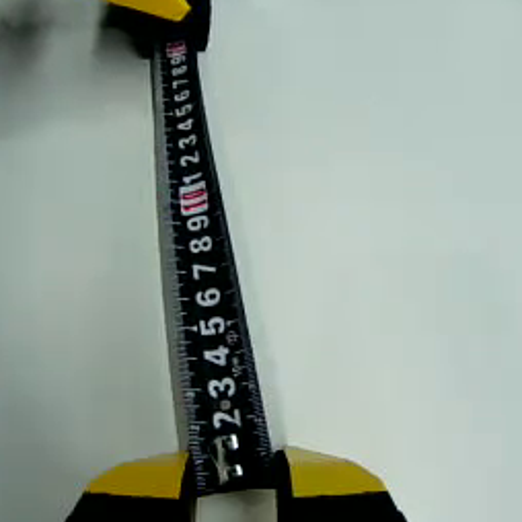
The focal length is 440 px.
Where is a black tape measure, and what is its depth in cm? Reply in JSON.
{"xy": [216, 389], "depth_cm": 12.5}
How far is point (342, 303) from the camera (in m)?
0.15
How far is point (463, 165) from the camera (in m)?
0.18
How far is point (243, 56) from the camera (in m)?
0.21
